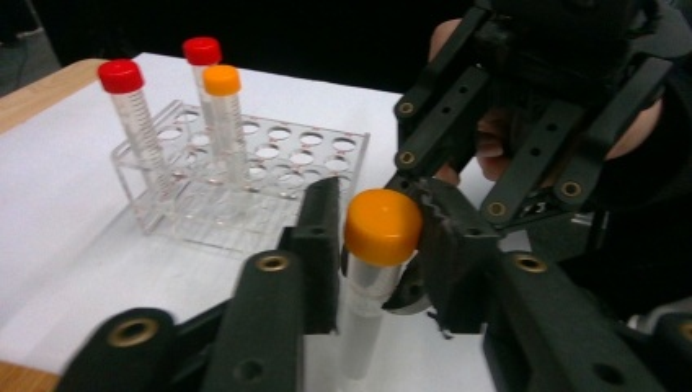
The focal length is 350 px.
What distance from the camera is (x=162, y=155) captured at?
0.751 feet

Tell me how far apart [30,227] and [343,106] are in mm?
317

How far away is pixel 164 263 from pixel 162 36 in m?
1.178

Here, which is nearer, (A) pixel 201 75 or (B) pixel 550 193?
(B) pixel 550 193

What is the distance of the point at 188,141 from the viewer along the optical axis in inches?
9.50

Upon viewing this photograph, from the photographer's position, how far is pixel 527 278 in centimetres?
6.5

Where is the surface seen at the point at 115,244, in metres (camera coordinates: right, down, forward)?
(-0.167, 0.035, 0.256)

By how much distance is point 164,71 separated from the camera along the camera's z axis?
1.523 ft

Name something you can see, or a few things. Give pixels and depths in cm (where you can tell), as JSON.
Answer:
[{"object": "orange cap", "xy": [381, 226], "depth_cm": 8.8}, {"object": "clear plastic rack", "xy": [245, 175]}]

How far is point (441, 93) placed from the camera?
0.495 feet

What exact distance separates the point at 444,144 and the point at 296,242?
0.089 meters

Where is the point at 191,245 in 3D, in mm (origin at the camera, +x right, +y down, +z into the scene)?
(-113, 37, 261)

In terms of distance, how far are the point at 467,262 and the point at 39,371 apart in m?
0.221

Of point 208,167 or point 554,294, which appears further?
point 208,167

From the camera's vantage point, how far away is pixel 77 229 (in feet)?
0.863

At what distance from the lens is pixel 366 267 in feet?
0.307

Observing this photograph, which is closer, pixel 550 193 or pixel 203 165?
pixel 550 193

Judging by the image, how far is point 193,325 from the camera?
0.063m
